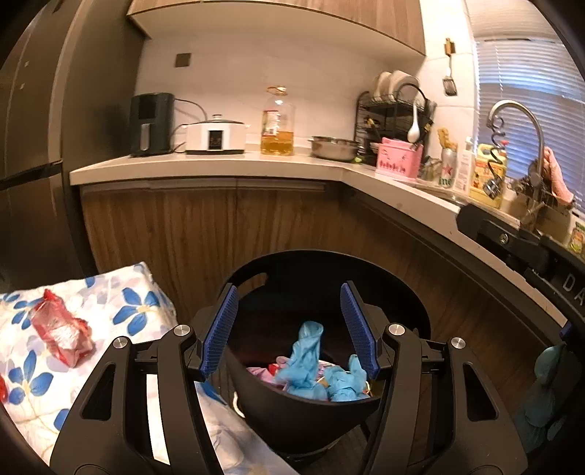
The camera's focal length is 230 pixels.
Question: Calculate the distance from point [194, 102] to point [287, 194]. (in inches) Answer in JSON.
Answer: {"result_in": 31}

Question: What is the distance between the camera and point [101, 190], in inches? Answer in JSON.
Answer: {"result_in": 21}

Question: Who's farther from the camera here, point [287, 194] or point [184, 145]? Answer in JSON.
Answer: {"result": "point [184, 145]"}

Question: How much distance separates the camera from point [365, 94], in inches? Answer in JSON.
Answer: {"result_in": 43}

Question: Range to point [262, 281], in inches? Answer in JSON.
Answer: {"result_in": 12}

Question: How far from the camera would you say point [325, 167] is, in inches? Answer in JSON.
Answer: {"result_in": 27}

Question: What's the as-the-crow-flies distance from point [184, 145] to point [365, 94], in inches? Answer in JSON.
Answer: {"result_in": 42}

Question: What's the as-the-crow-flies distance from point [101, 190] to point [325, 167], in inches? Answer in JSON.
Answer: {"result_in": 30}

